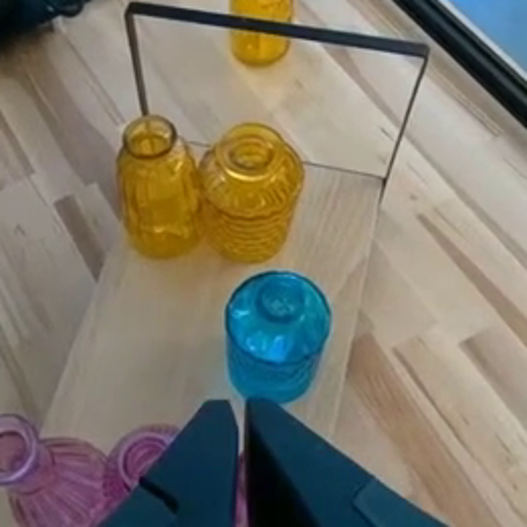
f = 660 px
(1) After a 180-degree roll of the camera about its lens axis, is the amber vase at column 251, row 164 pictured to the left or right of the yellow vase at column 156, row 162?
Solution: left
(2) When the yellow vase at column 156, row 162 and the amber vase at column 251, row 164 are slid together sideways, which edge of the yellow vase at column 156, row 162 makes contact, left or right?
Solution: right
